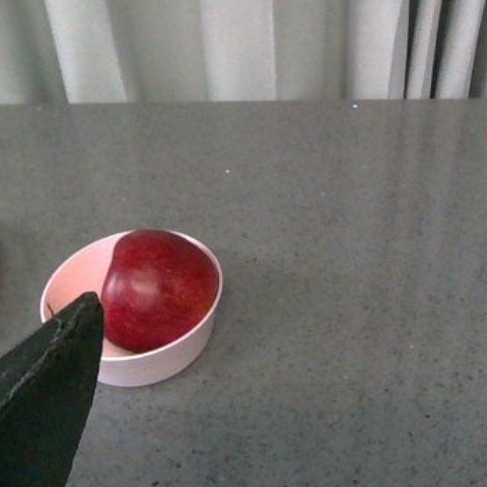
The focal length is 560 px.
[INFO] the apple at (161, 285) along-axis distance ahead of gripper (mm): 193
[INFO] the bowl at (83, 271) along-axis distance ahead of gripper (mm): 252
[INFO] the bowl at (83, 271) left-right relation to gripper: left
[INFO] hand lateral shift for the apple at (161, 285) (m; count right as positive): -0.087
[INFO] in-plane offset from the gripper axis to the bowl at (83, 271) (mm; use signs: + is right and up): [-162, -197]
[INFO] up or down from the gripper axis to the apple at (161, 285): down
